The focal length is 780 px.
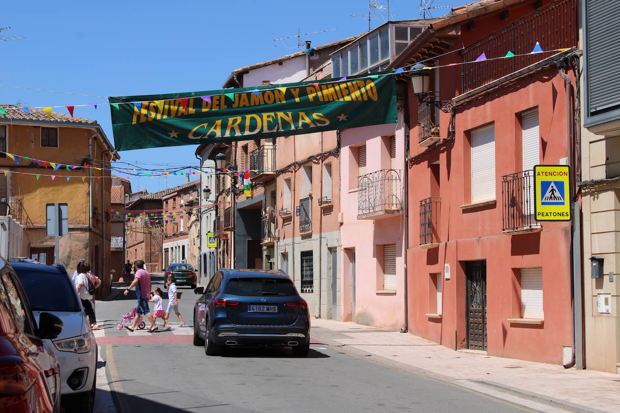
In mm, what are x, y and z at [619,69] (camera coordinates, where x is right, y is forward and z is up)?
(4957, 12531, 2199)

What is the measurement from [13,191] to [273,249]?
1272cm

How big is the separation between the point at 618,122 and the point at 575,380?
13.4 feet

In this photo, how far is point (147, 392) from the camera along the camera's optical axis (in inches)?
400

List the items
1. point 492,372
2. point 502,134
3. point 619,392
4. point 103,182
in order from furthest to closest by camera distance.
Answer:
point 103,182 > point 502,134 > point 492,372 > point 619,392

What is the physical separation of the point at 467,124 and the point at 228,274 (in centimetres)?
656

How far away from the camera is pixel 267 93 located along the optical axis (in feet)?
52.7

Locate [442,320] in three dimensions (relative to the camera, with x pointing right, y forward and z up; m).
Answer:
(3.16, 18.61, -2.72)

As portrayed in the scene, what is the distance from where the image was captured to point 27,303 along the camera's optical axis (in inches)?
226

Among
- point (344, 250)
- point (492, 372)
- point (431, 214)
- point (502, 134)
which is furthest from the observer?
point (344, 250)

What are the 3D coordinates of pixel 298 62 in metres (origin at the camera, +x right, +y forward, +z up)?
(-0.59, 38.62, 7.09)

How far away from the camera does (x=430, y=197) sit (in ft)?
64.6

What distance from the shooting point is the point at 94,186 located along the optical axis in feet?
131

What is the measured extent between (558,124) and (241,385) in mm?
7563

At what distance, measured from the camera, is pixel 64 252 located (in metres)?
37.8

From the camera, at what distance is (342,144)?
26.7 m

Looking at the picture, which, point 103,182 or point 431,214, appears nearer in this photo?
point 431,214

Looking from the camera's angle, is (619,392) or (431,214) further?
(431,214)

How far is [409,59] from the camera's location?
67.9 feet

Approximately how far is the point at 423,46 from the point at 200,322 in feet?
28.3

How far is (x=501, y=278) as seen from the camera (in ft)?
52.9

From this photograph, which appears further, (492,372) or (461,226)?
(461,226)

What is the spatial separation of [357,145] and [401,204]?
4055 mm
